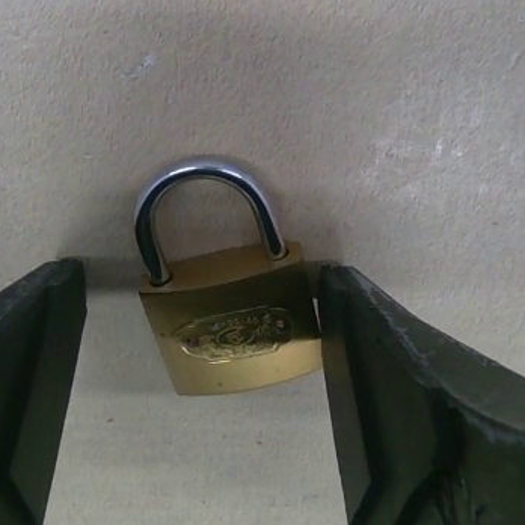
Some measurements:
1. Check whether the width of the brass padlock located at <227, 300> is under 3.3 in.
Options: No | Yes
Yes
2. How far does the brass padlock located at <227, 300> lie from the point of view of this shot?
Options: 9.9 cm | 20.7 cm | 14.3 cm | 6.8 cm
14.3 cm
